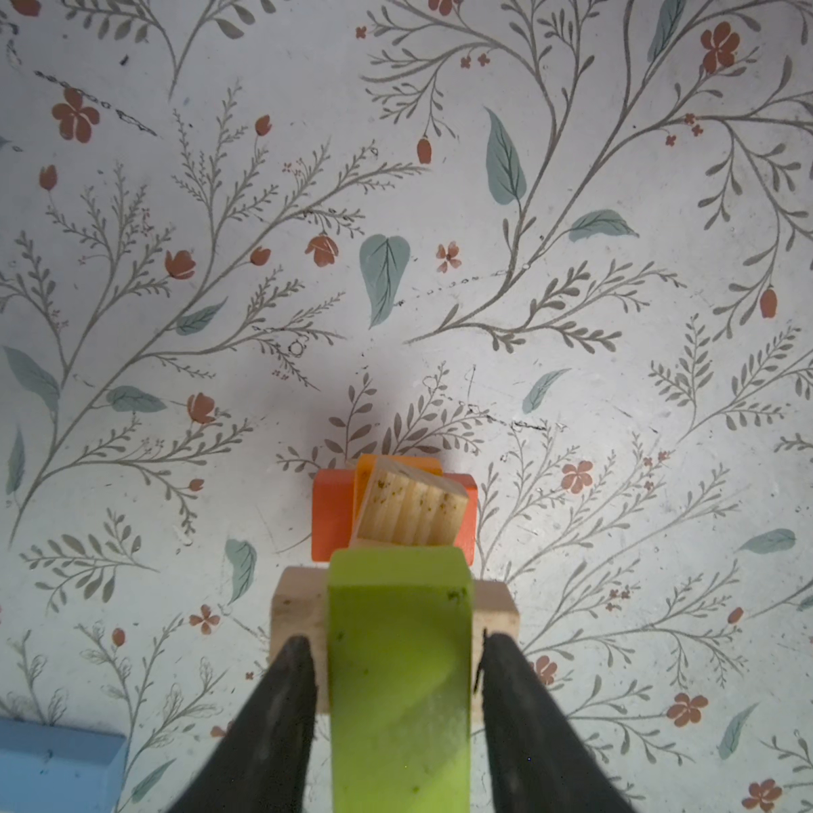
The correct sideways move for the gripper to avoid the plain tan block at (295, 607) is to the right.
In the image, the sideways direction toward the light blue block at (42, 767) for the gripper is left.
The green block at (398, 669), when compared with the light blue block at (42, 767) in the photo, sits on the right.
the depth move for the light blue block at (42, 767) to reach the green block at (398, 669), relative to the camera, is closer
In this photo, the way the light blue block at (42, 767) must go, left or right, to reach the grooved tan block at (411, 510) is right.
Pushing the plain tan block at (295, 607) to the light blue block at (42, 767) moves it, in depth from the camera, farther
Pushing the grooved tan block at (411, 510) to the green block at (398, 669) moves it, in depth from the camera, closer
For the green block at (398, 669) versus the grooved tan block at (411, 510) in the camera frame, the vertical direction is down.
